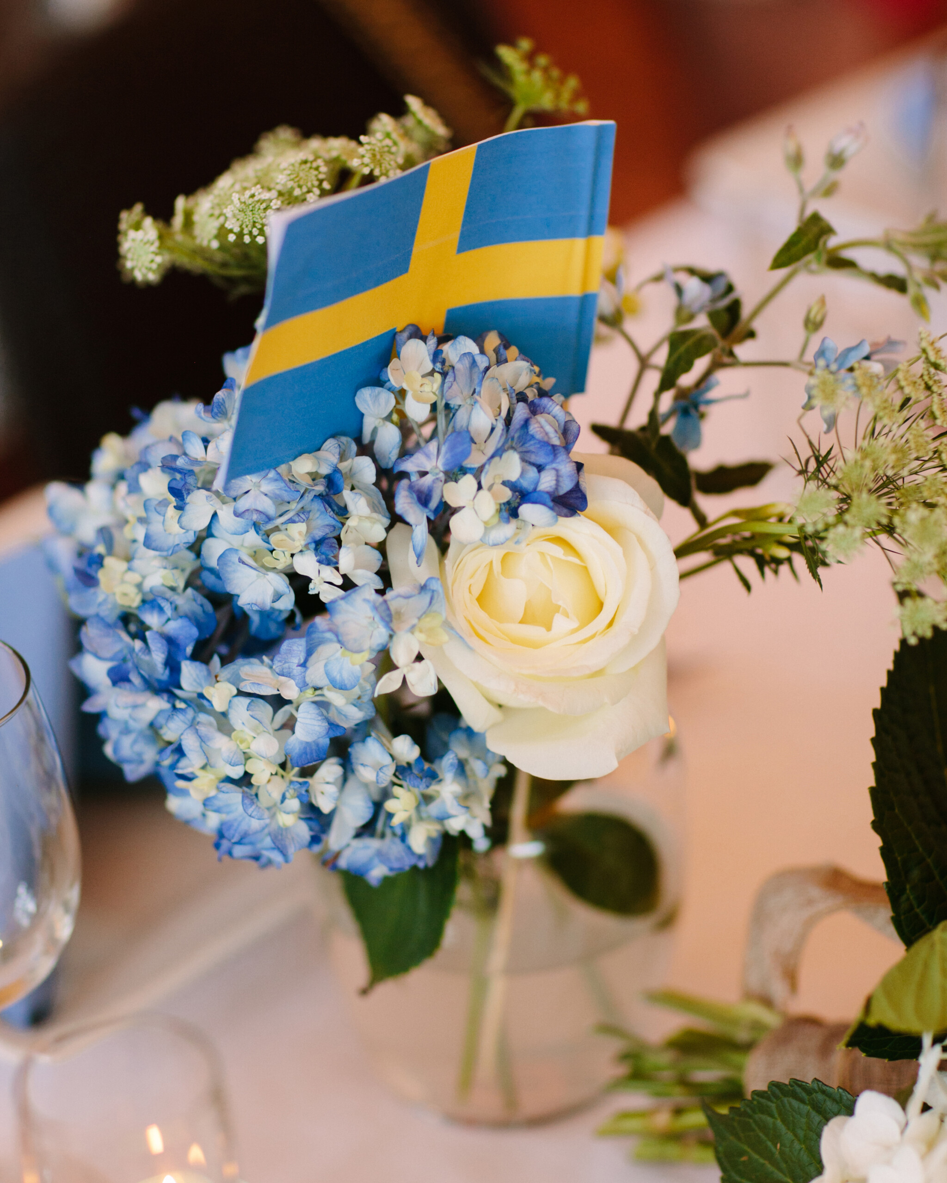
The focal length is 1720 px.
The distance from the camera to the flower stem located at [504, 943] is 524 mm.
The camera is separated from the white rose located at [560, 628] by 402 mm.
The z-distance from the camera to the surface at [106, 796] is 657 mm.
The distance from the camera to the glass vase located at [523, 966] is 528 mm.
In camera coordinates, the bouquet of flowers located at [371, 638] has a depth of 391 mm.
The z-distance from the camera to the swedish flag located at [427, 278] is 414 mm.
